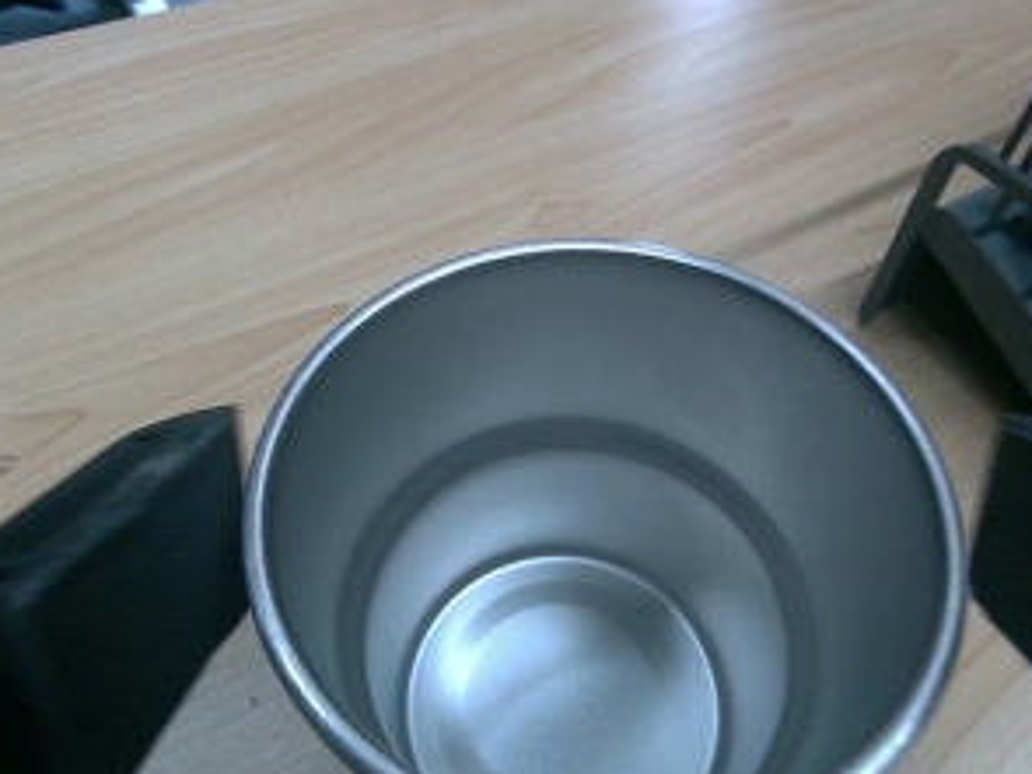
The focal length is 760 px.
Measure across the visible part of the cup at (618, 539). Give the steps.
Physical span ≈ 7.0 cm
Endpoints: (246, 539), (960, 539)
Apparent span = 960 - 246 = 714 px
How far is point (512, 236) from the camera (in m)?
0.236
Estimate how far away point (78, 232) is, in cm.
23.2
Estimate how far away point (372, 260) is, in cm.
22.8
